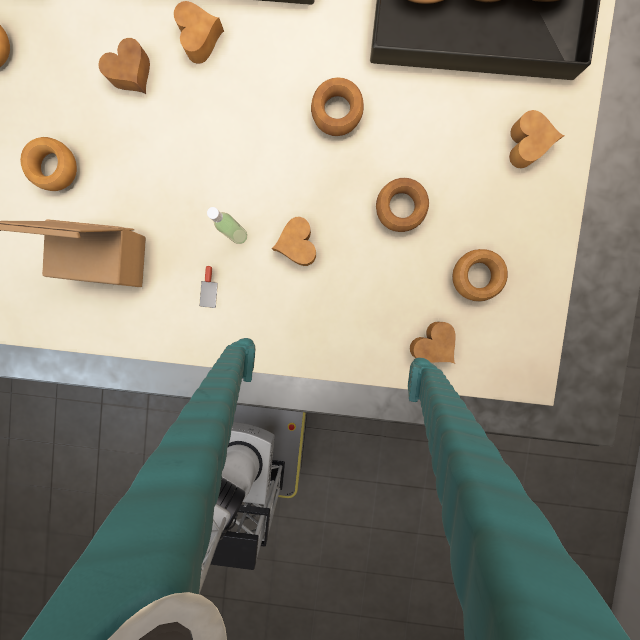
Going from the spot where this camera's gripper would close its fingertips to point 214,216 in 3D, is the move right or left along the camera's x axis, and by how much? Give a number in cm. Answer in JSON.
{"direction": "left", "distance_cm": 26.3}

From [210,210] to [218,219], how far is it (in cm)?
2.4

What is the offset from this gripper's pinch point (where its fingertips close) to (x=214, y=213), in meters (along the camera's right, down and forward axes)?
(-0.262, -0.309, 0.254)

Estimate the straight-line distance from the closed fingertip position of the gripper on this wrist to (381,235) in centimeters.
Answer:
54.9

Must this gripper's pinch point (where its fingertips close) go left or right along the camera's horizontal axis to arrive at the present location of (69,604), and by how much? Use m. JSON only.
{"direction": "left", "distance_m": 0.056}

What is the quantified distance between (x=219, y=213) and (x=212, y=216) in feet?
0.059

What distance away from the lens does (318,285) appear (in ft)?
2.371

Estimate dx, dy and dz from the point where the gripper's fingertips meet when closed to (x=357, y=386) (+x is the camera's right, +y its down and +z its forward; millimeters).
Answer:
(105, 152, 444)

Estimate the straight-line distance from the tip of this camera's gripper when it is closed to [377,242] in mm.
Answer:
535

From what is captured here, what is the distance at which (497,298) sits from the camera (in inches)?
27.98

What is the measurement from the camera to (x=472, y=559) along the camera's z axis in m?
0.063

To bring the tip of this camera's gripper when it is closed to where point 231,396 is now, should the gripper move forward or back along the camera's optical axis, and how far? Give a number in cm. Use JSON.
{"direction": "back", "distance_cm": 16.1}

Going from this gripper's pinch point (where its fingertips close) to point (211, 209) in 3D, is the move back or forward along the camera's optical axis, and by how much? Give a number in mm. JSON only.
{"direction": "forward", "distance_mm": 254}

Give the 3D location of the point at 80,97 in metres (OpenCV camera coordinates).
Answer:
(-0.735, -0.682, 0.717)

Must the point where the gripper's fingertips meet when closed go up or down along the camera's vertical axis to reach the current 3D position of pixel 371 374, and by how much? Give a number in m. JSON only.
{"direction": "down", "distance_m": 0.112}

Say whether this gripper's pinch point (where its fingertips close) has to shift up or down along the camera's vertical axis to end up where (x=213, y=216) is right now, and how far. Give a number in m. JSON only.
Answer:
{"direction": "up", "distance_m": 0.303}

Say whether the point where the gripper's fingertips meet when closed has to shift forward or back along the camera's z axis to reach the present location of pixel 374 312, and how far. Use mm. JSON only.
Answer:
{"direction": "forward", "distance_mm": 425}

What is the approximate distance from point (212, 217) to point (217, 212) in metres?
0.017

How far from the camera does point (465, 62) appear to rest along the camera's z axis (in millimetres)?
663

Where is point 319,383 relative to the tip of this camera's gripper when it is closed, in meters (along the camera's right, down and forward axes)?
(-0.015, 0.144, 0.446)
